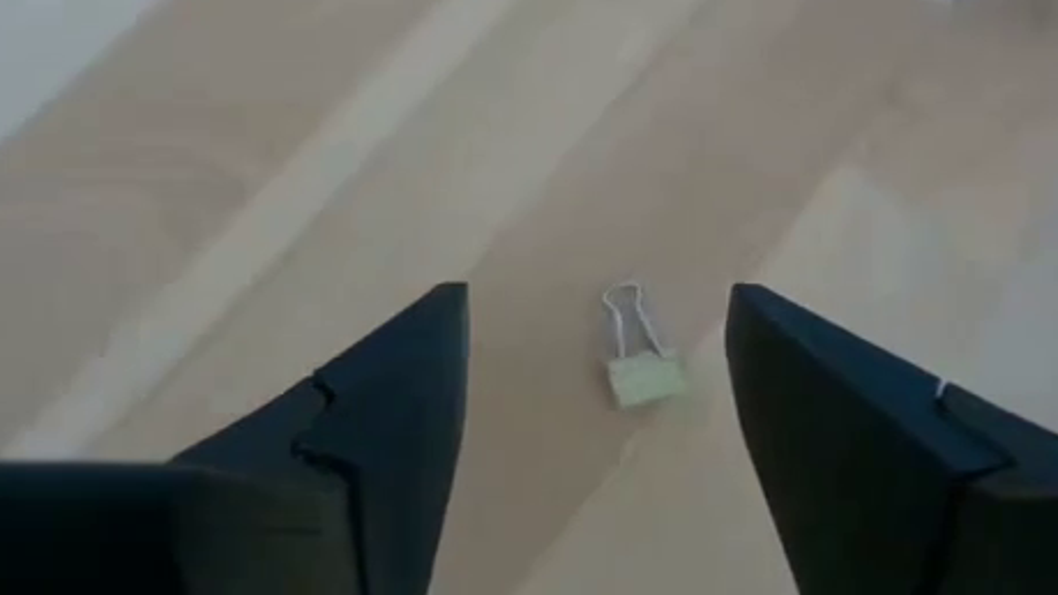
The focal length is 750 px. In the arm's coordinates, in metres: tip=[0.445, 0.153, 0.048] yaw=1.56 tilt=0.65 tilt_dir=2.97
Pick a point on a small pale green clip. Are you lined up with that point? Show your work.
Small pale green clip: pixel (637, 360)
Going straight down, the gripper lands at: (533, 348)
Error right in the image ≈ 0.022 m
Error up in the image ≈ -0.003 m
Image right, in the arm's axes = (cos(yaw), sin(yaw)) = (cos(1.56), sin(1.56)) = (0.011, 1.000)
Image up, in the arm's axes = (-sin(yaw), cos(yaw)) = (-1.000, 0.011)
Move = error right × image right + error up × image up = 0.022 × (0.011, 1.000) + (-0.003) × (-1.000, 0.011) = (0.003, 0.022) m
New position = tip + move = (0.445, 0.153) + (0.003, 0.022) = (0.448, 0.175) m
Distance to move = √(0.003² + 0.022²) = 0.022 m
Lined up (within 0.02 m)? 0.022 ≥ 0.02, so no
